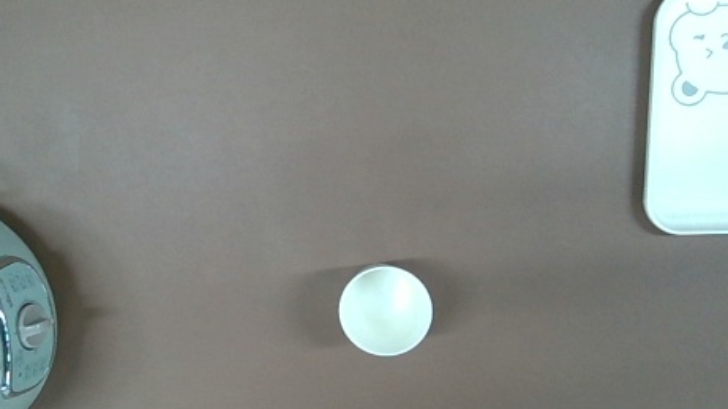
So how far away from us is the nearby cup near column 387, row 311 in this picture?
(A) 6 cm
(B) 27 cm
(C) 58 cm
(D) 12 cm
(C) 58 cm
What gripper opening do I need for the nearby cup near column 387, row 311?
(A) 4 cm
(B) 17 cm
(C) 33 cm
(D) 9 cm
(D) 9 cm
Next, the distance between the tray near column 727, row 168 and the nearby cup near column 387, row 311.
(A) 14 cm
(B) 22 cm
(C) 34 cm
(D) 9 cm
(C) 34 cm
